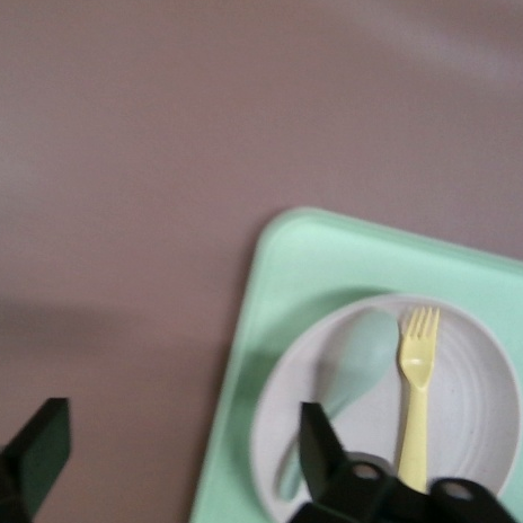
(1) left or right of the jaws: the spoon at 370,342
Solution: Right
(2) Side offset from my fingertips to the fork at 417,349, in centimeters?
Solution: 15.4 centimeters to the right
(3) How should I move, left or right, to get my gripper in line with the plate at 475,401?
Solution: Right
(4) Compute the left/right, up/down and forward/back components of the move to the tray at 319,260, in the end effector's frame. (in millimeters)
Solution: 85 millimeters to the right / 53 millimeters up / 145 millimeters forward
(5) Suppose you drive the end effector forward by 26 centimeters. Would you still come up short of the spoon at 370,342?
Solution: No
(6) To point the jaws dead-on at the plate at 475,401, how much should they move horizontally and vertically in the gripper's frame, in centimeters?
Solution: 20.4 centimeters to the right / 5.2 centimeters down
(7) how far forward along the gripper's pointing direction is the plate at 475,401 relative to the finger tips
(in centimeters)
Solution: 15.2 centimeters
